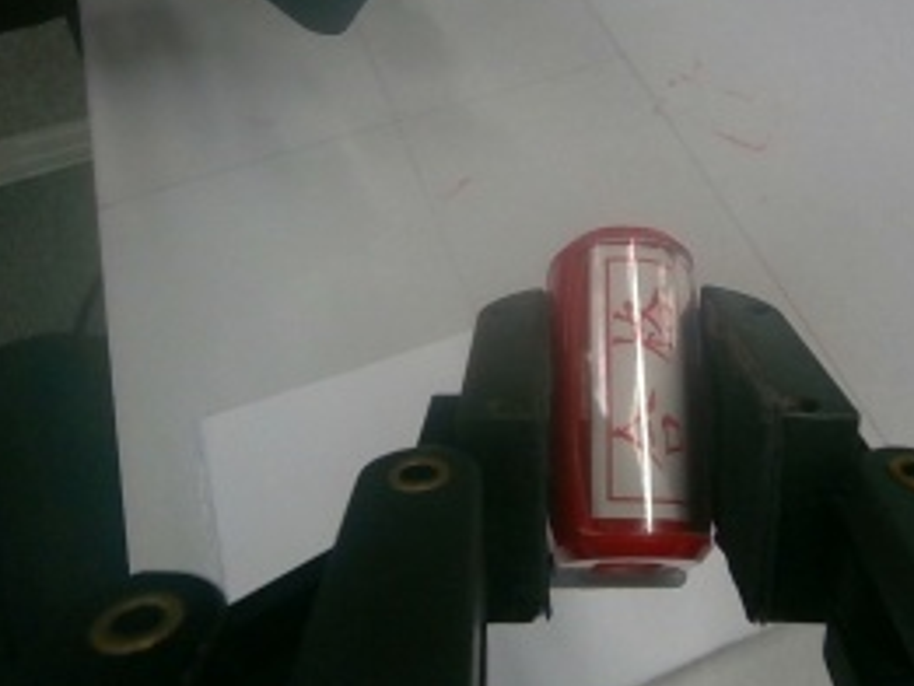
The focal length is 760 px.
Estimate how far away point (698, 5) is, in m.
0.31
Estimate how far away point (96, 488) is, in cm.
26.9
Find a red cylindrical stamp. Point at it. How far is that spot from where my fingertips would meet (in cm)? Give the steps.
Where the fingertips would meet: pixel (615, 369), depth: about 11.2 cm
Red cylindrical stamp: pixel (632, 526), depth: about 8.8 cm
Ahead = object depth - fingertip depth = 8.8 - 11.2 = -2.4 cm
Right of the fingertips: about 0.0 cm
Down from the fingertips: about 1.6 cm
Straight-line distance = sqrt(ahead^2 + right^2 + down^2) = sqrt((-2.4)^2 + 0.0^2 + 1.6^2) = 2.9 cm
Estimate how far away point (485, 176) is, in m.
0.26
